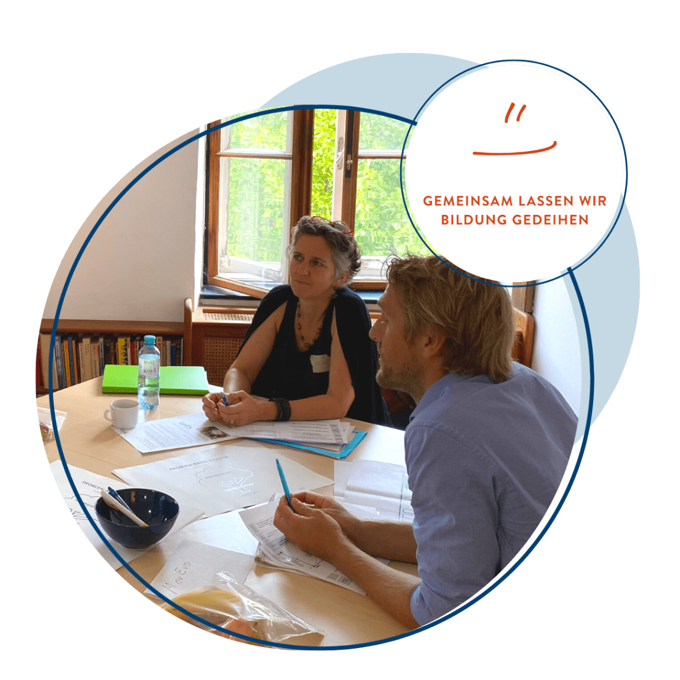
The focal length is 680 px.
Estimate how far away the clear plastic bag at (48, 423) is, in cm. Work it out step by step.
Endpoints: (47, 408), (47, 442)
Actual size ≈ 7.8 cm
Size in the image = 442 - 408 = 34 px
Depth = focal length × actual size / size in the image = 680 × 7.8 / 34 = 156.0 cm
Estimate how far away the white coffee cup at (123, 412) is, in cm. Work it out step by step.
Endpoints: (103, 414), (138, 414)
Actual size ≈ 8.1 cm
Size in the image = 138 - 103 = 35 px
Depth = focal length × actual size / size in the image = 680 × 8.1 / 35 = 157.4 cm
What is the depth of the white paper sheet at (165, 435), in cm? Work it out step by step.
Endpoints: (113, 428), (231, 437)
Actual size ≈ 27.4 cm
Size in the image = √((231 - 113)² + (437 - 428)²) = 118 px
Depth = focal length × actual size / size in the image = 680 × 27.4 / 118 = 157.9 cm
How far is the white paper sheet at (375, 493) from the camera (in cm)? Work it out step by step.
Endpoints: (334, 492), (412, 492)
Actual size ≈ 16.0 cm
Size in the image = 412 - 334 = 78 px
Depth = focal length × actual size / size in the image = 680 × 16.0 / 78 = 139.5 cm
